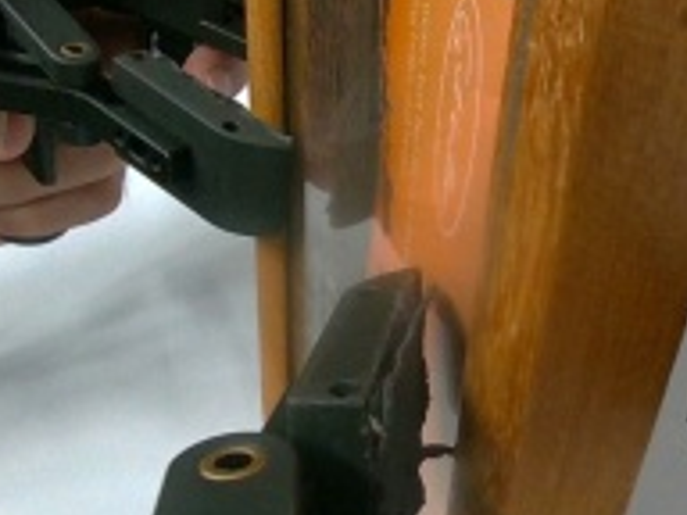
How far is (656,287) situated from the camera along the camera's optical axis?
0.072 m

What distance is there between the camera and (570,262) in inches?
2.73

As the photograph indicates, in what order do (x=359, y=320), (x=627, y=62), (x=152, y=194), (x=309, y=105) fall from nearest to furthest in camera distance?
1. (x=627, y=62)
2. (x=359, y=320)
3. (x=309, y=105)
4. (x=152, y=194)

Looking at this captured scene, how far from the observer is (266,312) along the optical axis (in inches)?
7.34

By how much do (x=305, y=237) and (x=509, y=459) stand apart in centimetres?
9.4

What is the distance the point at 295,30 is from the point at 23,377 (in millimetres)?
237

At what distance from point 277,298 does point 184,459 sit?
0.112 metres

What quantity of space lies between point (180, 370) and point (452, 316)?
21.8cm

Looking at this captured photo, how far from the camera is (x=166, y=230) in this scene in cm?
37.7

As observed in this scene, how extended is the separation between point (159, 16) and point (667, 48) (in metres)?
0.175

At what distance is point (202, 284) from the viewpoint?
0.333m

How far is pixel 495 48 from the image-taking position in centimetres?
7.9

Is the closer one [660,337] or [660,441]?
[660,337]

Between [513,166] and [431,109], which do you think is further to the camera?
[431,109]

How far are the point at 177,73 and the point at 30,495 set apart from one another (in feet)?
0.595

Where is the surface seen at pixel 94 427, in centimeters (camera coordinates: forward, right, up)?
(29.3, -8.6, -6.1)

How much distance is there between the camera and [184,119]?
0.156 meters

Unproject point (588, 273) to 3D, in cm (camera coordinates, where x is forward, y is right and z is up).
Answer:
(7.0, 2.3, -0.1)

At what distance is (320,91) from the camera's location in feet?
0.470

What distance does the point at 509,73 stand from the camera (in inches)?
2.72

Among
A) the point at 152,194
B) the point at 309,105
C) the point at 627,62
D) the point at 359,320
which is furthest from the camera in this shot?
the point at 152,194

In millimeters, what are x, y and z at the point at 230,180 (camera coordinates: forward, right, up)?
(156, -21, 15)

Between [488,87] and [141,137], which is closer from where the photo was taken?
[488,87]
